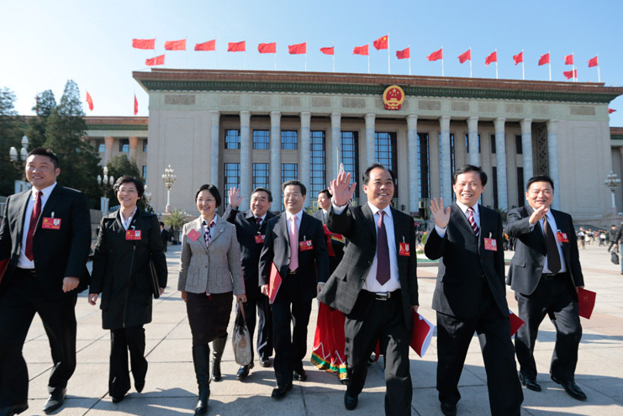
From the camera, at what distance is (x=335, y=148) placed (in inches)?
1536

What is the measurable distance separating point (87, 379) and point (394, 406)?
3.41 meters

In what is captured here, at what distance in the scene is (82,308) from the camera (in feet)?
24.8

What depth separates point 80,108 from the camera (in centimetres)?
3290

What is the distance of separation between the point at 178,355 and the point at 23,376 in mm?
1866

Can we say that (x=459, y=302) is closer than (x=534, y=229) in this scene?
Yes

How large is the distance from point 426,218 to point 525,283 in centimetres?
3820

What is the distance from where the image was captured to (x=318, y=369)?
172 inches

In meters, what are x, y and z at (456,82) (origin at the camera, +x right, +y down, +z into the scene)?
(15.88, -13.70, 39.98)

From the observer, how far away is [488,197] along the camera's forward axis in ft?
142

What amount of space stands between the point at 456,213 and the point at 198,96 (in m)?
38.9

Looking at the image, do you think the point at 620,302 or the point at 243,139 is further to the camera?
the point at 243,139

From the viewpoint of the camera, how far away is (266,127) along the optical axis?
135 feet

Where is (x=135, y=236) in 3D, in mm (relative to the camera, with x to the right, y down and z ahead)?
(-1789, 291, 3515)

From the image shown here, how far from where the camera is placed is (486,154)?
43.5 metres

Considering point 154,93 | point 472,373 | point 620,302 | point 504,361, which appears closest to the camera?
point 504,361

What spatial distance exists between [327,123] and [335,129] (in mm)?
3504

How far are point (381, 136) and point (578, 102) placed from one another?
22050mm

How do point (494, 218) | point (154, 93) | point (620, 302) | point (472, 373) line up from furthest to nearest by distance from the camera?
point (154, 93)
point (620, 302)
point (472, 373)
point (494, 218)

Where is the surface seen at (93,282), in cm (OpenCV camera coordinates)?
(-218, 75, 343)

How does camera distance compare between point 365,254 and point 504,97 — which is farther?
point 504,97

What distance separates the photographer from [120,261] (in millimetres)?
3473

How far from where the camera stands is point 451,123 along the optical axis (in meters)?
43.1
